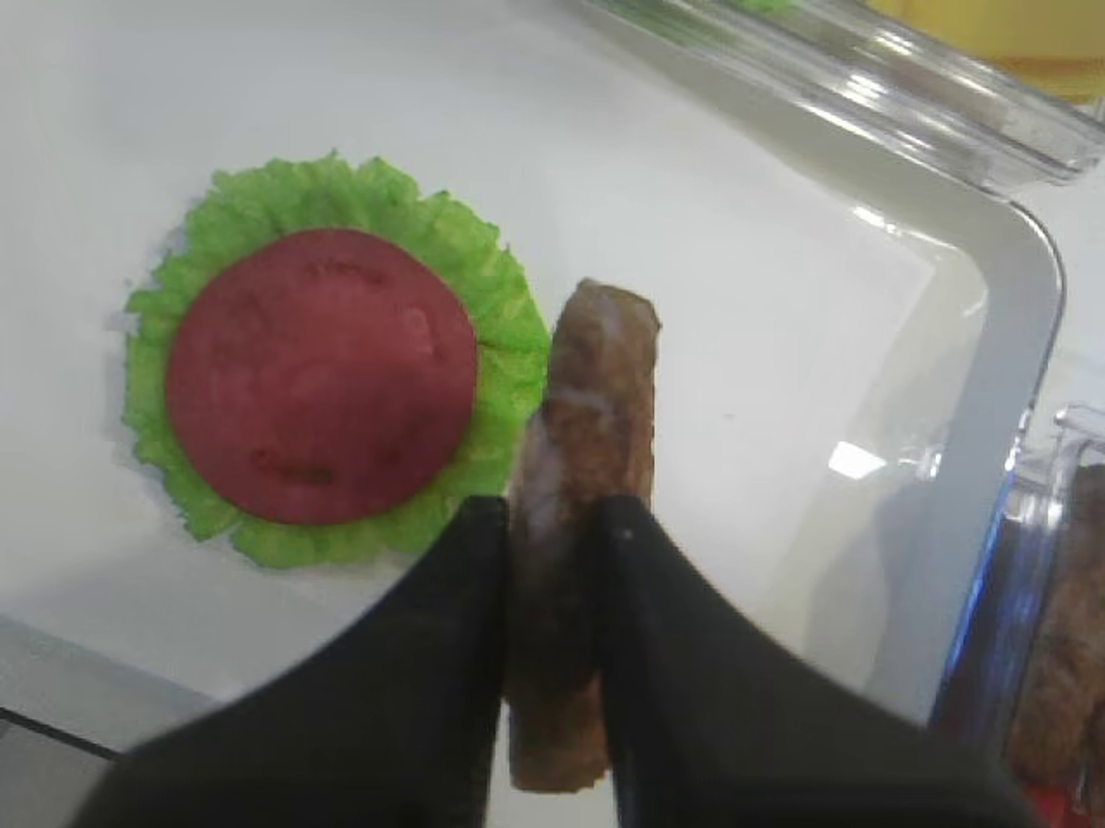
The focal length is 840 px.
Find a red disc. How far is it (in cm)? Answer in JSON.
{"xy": [320, 373], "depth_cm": 23.2}
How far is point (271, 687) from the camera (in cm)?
6.9
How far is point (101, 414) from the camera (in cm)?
24.3
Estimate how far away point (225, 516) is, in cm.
23.1
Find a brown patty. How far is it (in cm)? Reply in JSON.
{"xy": [579, 501], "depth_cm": 11.6}
